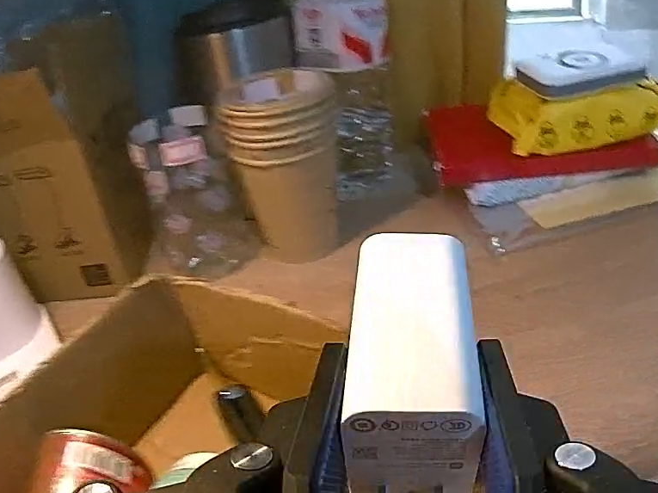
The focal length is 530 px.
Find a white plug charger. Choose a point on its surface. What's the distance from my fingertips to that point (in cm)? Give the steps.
Where the fingertips would meet: pixel (412, 362), depth: about 12.9 cm
White plug charger: pixel (412, 342), depth: about 10.6 cm
Forward = object depth - fingertip depth = 10.6 - 12.9 = -2.3 cm
Right of the fingertips: about 0.0 cm
Down from the fingertips: about -1.1 cm
Distance = sqrt(forward^2 + right^2 + down^2) = sqrt((-2.3)^2 + 0.0^2 + (-1.1)^2) = 2.5 cm
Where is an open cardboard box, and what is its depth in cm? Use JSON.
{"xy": [14, 411], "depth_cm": 16.7}
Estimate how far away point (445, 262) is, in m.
0.127
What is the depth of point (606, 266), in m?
0.321
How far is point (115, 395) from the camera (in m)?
0.216
